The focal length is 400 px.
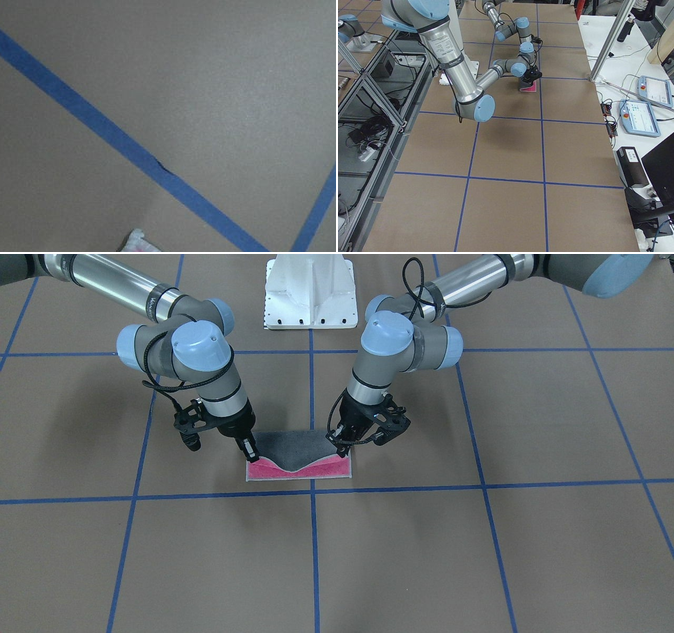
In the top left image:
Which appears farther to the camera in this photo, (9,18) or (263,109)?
(263,109)

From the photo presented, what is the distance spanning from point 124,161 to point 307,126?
4.78 inches

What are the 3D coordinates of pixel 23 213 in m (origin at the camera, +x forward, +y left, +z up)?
(0.184, 0.068, -0.041)

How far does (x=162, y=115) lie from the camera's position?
218mm

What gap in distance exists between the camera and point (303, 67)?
261 mm

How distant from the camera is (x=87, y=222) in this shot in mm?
195

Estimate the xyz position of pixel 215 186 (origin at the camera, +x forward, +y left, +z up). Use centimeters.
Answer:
(22.5, -2.6, -3.4)

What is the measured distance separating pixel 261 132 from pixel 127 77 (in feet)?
0.28

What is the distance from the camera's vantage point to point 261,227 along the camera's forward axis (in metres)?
0.23

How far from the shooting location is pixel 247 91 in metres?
0.24

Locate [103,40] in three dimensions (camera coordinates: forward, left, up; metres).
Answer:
(0.212, 0.034, 0.045)

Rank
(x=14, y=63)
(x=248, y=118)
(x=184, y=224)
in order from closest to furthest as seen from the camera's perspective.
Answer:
(x=14, y=63), (x=184, y=224), (x=248, y=118)

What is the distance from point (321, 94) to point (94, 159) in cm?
15.3

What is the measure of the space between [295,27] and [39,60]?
161 millimetres

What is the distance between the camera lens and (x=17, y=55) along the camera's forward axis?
19.3cm

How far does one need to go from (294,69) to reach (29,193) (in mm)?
175

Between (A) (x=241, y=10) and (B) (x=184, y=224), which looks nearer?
(B) (x=184, y=224)

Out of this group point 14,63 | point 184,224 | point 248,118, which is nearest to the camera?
point 14,63

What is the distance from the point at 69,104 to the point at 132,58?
43mm

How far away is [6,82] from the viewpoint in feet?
0.62

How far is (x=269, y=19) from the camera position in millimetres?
256

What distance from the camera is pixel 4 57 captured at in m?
0.19

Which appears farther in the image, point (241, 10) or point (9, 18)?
point (241, 10)
